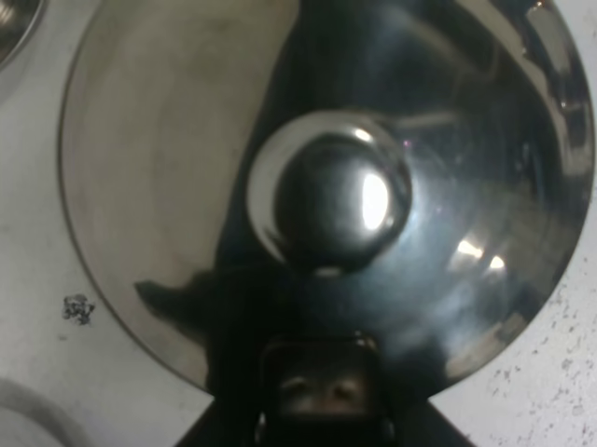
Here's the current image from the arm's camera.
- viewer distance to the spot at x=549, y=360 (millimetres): 164
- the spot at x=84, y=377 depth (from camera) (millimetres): 183
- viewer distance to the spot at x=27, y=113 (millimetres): 179
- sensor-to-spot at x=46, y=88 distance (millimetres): 177
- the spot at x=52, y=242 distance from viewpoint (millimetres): 181
